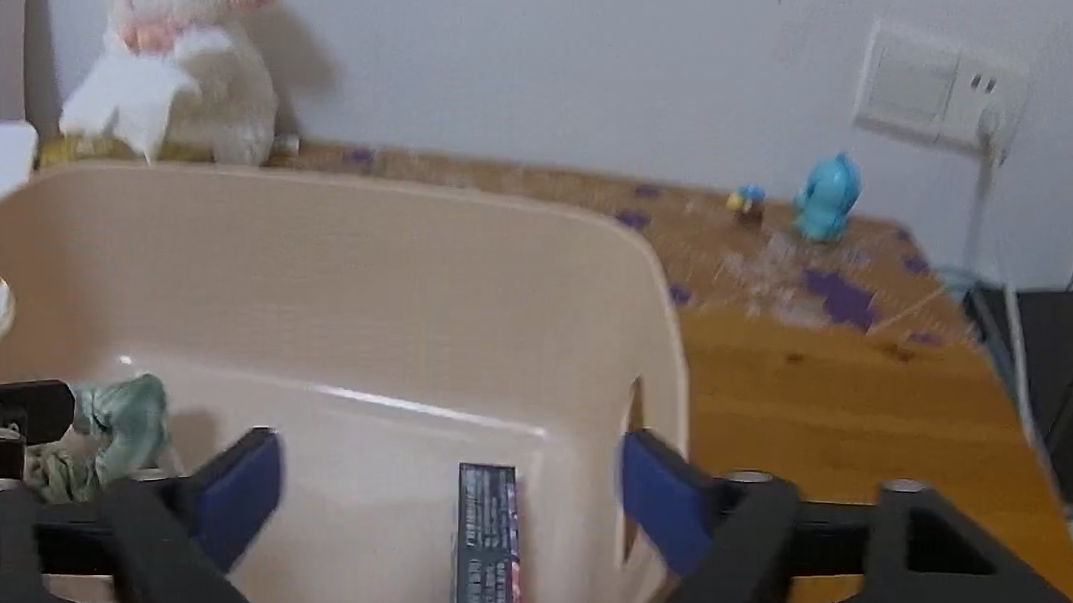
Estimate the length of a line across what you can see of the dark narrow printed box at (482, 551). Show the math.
Actual size ≈ 2.5 cm
Edge pixels: (454, 551), (520, 551)
Size in pixels = 520 − 454 = 66 px
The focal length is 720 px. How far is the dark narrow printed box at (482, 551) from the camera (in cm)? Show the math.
Depth = focal length × actual size / size in pixels = 720 × 2.5 / 66 = 27.3 cm
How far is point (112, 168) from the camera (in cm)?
32.3
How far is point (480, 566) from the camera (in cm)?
25.6
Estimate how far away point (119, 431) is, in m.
0.283
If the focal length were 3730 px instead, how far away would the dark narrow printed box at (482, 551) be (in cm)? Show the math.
Depth = focal length × actual size / size in pixels = 3730 × 2.5 / 66 = 141.3 cm
